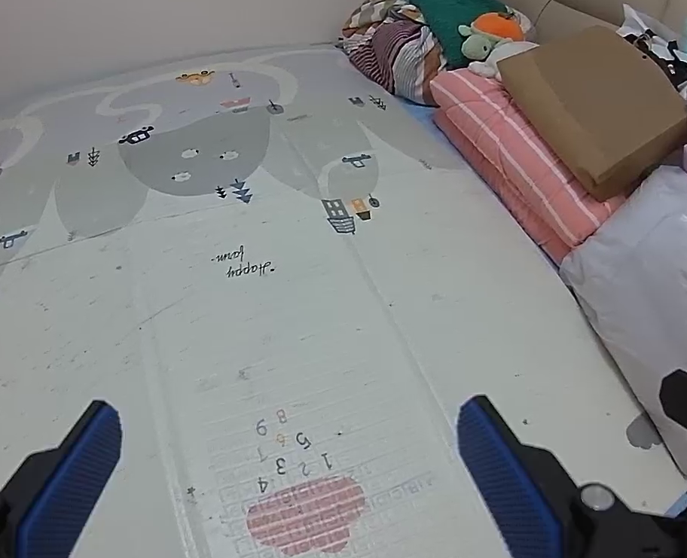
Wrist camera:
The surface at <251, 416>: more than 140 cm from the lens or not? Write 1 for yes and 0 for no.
0

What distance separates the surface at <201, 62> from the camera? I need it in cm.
around 144.0 cm

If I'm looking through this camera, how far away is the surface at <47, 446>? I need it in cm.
around 56.7 cm

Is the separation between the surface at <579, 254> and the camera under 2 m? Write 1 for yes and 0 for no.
1

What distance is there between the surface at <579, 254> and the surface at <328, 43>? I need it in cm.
around 125.3 cm

